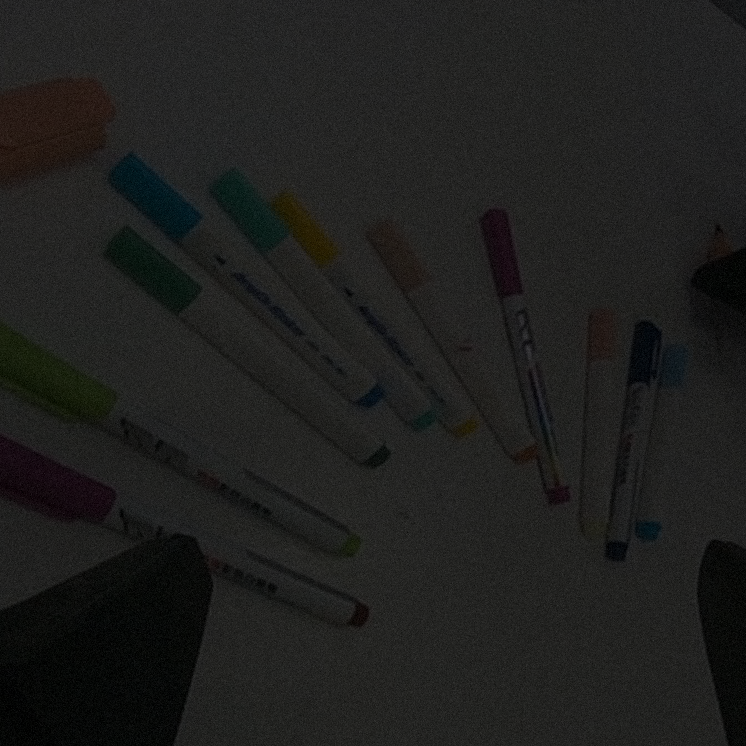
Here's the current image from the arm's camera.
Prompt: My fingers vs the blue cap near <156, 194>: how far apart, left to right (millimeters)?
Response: Something like 103 mm to the left.

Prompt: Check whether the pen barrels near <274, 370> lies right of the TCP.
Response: No

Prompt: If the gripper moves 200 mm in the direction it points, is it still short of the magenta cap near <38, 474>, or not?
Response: No

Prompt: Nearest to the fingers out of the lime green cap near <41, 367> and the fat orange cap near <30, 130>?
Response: My pick is the lime green cap.

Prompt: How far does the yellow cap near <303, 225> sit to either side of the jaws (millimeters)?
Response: 63 mm to the left, roughly.

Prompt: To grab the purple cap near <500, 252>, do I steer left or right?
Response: right

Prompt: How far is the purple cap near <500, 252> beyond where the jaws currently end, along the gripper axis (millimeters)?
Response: About 249 mm.

